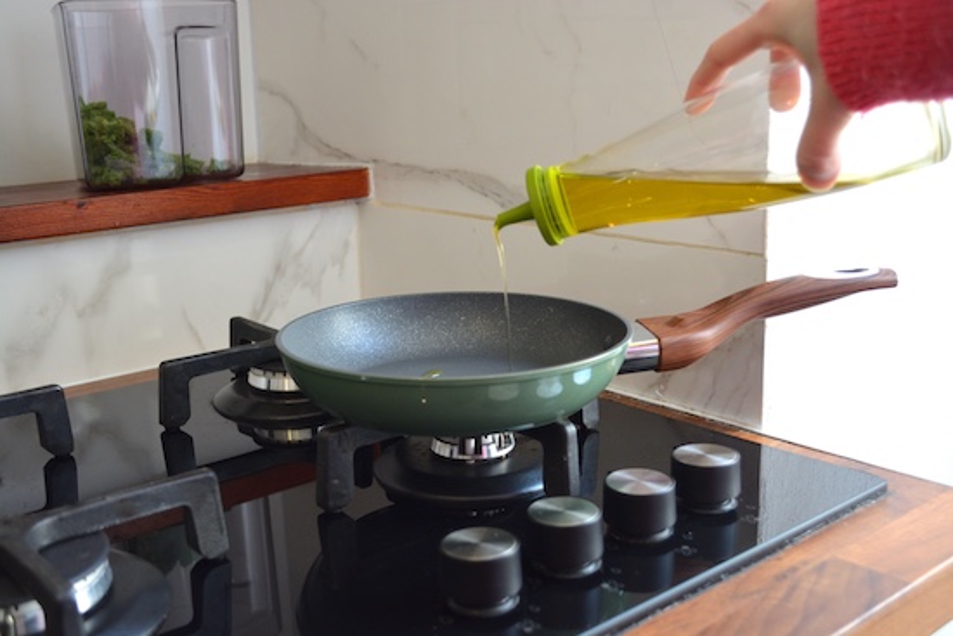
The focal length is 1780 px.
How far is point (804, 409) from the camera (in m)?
1.27
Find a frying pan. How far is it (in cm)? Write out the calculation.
Location: (515, 352)
Edge pixels: (297, 378), (894, 285)
Span in the image = √((894 − 297)² + (378 − 285)²) = 604 px
True span ≈ 39.6 cm
Distance = focal length × true span / span in the image = 1780 × 39.6 / 604 = 116.7 cm
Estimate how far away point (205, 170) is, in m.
1.44
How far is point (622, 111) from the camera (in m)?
1.26
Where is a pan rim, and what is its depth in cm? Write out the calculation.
Location: (477, 378)
Edge pixels: (279, 347), (629, 340)
Span in the image = √((629 − 279)² + (347 − 340)²) = 350 px
True span ≈ 21.0 cm
Distance = focal length × true span / span in the image = 1780 × 21.0 / 350 = 106.8 cm
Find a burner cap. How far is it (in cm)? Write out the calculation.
Location: (460, 477)
Edge pixels: (375, 473), (541, 479)
Span in the image = √((541 − 375)² + (479 − 473)²) = 166 px
True span ≈ 10.4 cm
Distance = focal length × true span / span in the image = 1780 × 10.4 / 166 = 111.5 cm
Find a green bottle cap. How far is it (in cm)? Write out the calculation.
Location: (543, 207)
Edge pixels: (532, 168), (553, 243)
Span in the image = √((553 − 532)² + (243 − 168)²) = 78 px
True span ≈ 4.5 cm
Distance = focal length × true span / span in the image = 1780 × 4.5 / 78 = 102.7 cm
